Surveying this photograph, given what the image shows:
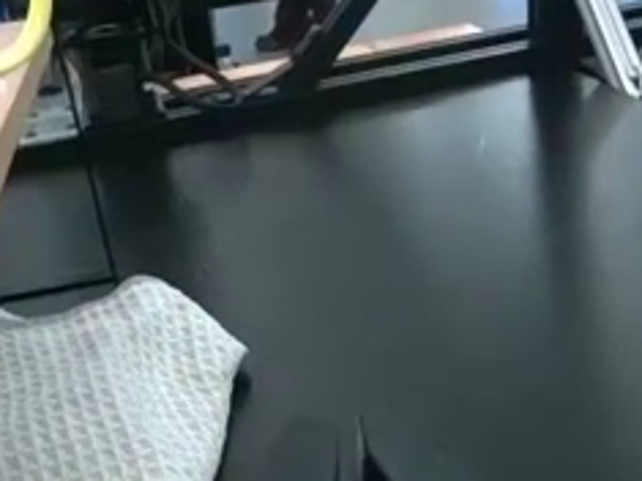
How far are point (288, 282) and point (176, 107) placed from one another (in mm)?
297

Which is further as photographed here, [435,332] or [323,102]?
[323,102]

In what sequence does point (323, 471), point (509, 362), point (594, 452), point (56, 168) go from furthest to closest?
point (56, 168) > point (509, 362) > point (594, 452) > point (323, 471)

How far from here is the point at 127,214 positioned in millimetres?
569

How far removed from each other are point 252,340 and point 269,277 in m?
0.062

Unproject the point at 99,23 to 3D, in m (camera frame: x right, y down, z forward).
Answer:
(-0.165, -0.160, 0.658)

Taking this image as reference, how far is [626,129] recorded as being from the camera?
0.602m

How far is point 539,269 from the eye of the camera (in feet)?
1.460

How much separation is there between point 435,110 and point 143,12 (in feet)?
0.754

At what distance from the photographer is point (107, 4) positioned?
0.648 metres

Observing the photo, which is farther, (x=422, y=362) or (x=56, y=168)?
(x=56, y=168)

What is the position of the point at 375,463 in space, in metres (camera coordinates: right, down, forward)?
(0.005, 0.023, 0.089)

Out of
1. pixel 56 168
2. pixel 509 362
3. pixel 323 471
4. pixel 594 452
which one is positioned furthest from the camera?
pixel 56 168

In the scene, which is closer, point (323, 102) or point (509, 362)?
point (509, 362)

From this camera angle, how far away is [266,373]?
38.8 centimetres

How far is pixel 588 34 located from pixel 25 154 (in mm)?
442

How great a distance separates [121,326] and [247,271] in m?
0.111

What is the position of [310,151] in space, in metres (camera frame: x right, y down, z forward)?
(-0.009, -0.062, 0.630)

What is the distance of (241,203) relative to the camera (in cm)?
56.3

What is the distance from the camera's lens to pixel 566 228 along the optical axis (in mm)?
482

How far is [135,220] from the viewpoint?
1.829 feet

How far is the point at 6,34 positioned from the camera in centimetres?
41.7

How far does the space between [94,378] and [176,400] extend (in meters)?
0.034
